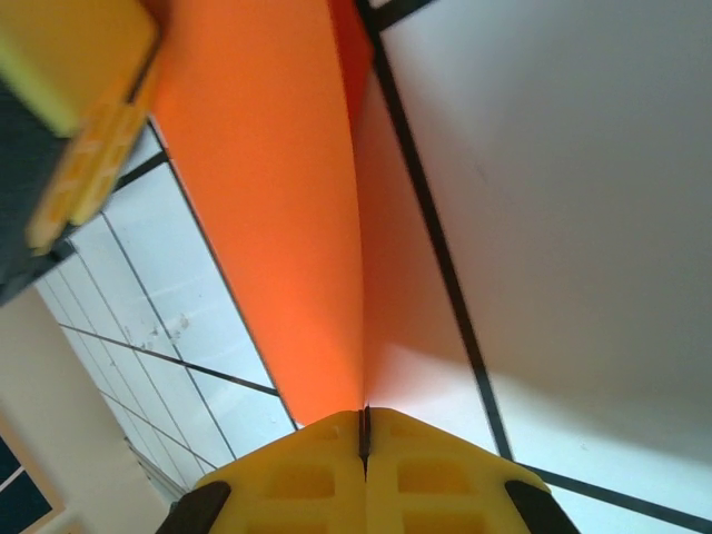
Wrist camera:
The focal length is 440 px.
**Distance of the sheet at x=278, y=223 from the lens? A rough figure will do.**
12 cm

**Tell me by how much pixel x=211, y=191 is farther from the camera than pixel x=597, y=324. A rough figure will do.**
6 cm

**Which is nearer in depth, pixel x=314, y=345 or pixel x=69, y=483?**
pixel x=314, y=345

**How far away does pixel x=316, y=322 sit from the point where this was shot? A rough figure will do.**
13 cm

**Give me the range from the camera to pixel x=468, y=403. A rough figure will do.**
11 cm

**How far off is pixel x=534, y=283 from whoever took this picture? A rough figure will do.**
8 cm

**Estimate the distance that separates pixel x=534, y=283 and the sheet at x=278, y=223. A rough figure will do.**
7 cm

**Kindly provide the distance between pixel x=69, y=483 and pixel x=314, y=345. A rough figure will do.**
65 cm

